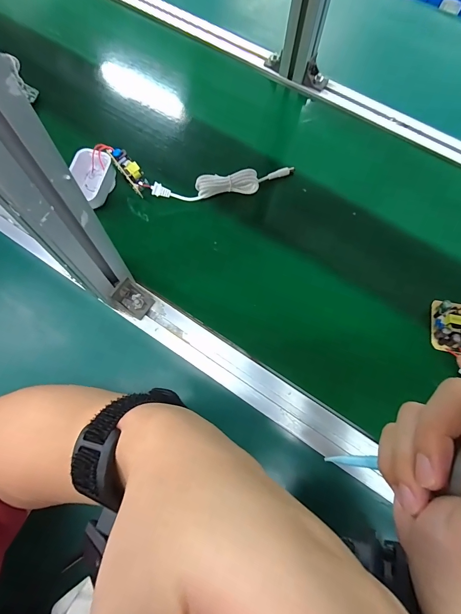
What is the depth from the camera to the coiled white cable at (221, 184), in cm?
40.9
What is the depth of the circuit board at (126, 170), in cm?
38.9
